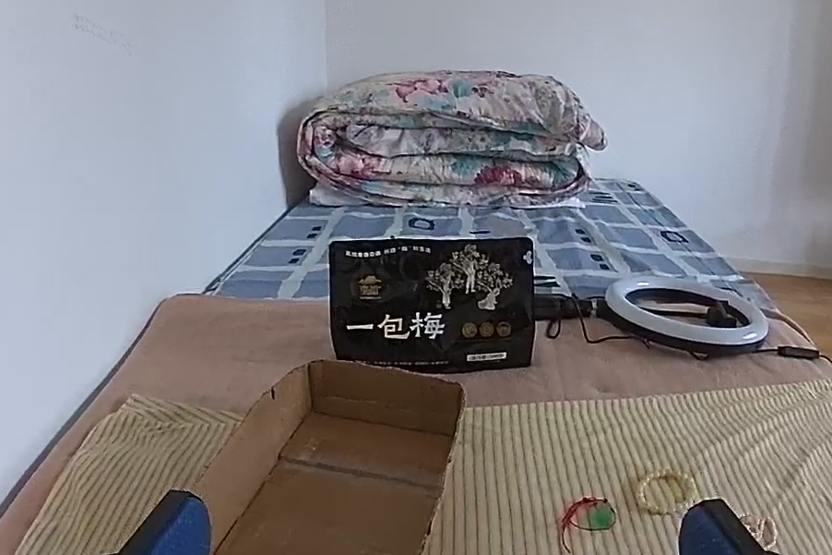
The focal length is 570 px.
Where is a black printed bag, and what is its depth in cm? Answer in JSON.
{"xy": [433, 306], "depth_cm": 65.2}
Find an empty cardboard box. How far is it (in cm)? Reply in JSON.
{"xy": [337, 495], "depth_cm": 47.0}
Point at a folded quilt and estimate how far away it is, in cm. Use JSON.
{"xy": [447, 139], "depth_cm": 131.7}
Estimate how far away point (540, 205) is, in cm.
138.6
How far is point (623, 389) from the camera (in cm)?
63.5
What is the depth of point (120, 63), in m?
0.59
